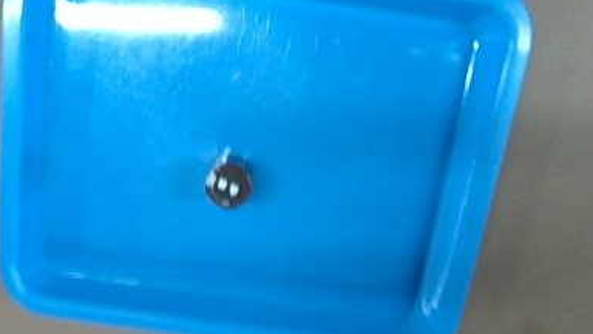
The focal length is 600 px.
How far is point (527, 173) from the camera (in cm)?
42.7
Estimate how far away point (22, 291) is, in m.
0.430
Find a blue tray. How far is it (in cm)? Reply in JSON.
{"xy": [173, 61], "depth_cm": 40.8}
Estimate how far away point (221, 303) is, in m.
0.450
